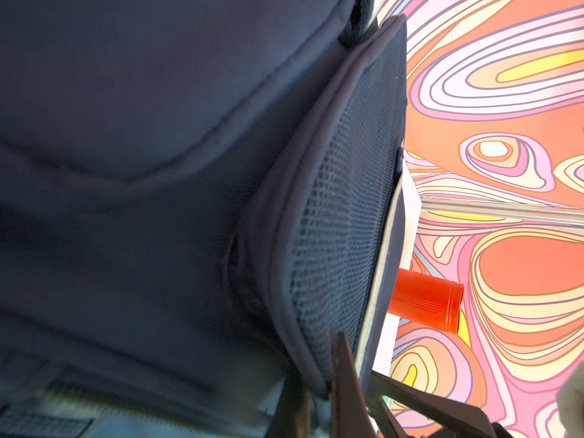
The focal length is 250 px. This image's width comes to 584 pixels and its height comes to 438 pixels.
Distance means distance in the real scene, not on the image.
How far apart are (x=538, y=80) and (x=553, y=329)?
1.823 ft

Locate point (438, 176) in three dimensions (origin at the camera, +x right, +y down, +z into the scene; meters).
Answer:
(0.421, -0.115, 0.672)

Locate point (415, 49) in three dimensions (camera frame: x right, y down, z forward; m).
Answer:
(0.200, -0.256, 0.380)

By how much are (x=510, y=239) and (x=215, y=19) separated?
2.917ft

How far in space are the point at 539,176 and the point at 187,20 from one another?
783 mm

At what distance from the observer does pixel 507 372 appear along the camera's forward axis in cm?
58.1

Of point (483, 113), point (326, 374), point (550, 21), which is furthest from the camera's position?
point (483, 113)

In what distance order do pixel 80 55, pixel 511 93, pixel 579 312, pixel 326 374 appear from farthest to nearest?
pixel 579 312
pixel 511 93
pixel 326 374
pixel 80 55

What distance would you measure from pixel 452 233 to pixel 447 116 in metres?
0.418

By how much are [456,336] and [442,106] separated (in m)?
0.581

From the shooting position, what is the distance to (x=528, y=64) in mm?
342

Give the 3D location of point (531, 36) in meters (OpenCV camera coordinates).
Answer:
(0.329, -0.234, 0.311)

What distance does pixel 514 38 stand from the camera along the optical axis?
0.320 metres

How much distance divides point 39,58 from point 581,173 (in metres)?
0.813

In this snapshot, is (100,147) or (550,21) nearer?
(100,147)

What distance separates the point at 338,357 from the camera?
0.259 feet

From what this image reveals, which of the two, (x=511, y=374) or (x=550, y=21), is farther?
(x=511, y=374)

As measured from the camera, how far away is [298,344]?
7.4cm

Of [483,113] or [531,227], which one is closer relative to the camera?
[483,113]

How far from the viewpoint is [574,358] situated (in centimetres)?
52.2

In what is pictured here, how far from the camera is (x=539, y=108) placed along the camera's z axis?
15.59 inches

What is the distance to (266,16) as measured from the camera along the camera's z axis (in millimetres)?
67

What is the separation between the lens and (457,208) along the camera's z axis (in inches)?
30.06
